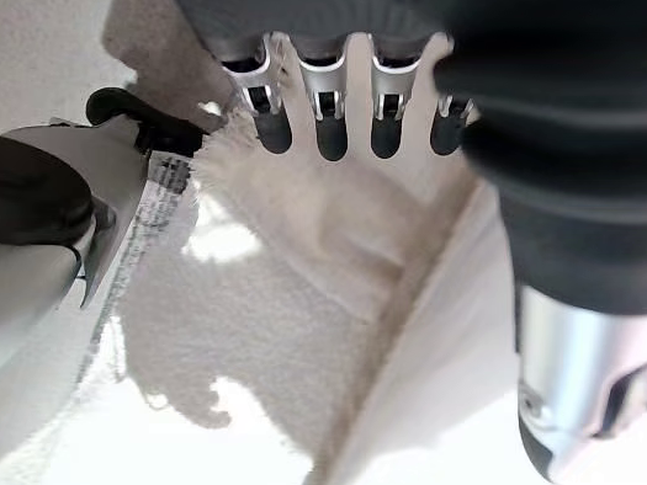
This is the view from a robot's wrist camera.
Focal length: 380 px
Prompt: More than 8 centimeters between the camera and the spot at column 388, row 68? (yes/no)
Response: Yes

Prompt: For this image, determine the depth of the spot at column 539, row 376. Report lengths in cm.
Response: 8 centimeters

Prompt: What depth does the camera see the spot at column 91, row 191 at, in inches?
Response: 12 inches

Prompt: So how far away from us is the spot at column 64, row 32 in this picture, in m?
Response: 0.56 meters

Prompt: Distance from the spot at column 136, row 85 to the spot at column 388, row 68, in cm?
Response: 53 centimeters

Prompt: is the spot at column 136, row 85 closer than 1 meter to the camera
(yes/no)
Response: Yes

